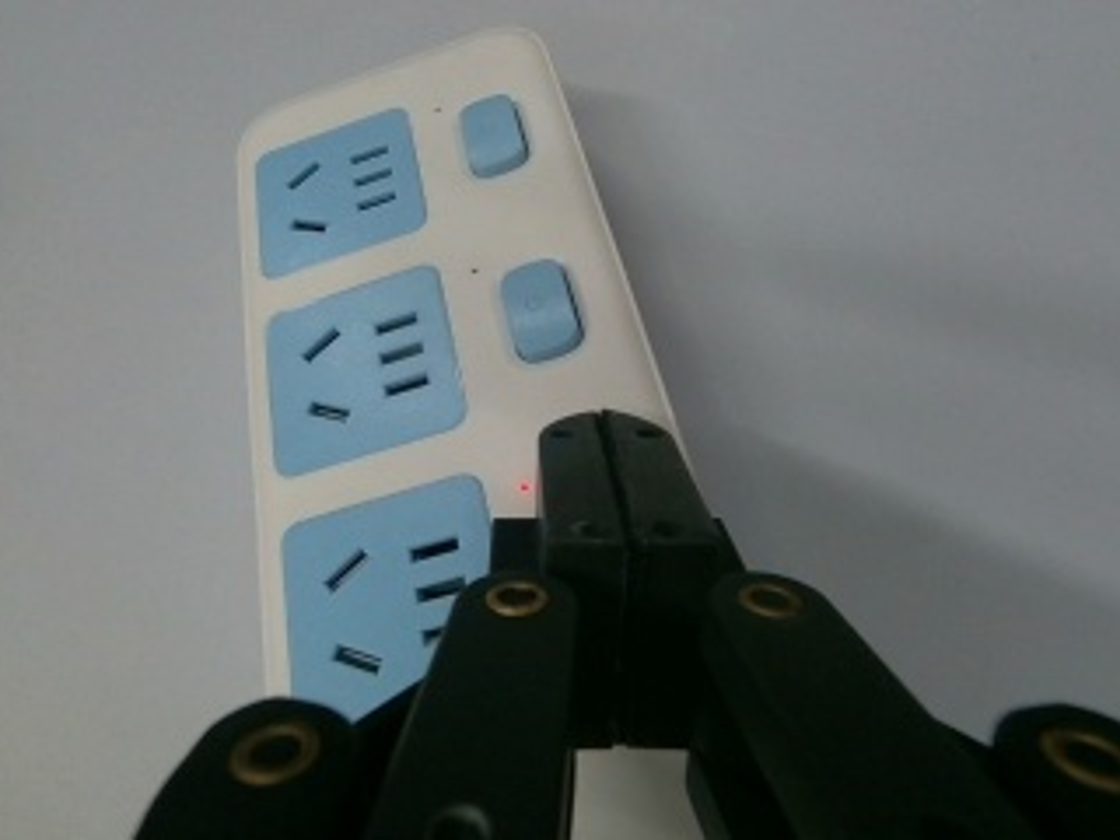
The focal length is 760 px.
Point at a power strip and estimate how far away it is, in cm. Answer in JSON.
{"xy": [442, 313], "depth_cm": 13.1}
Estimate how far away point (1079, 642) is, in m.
0.12
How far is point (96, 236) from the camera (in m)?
0.20
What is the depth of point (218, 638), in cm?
14.7
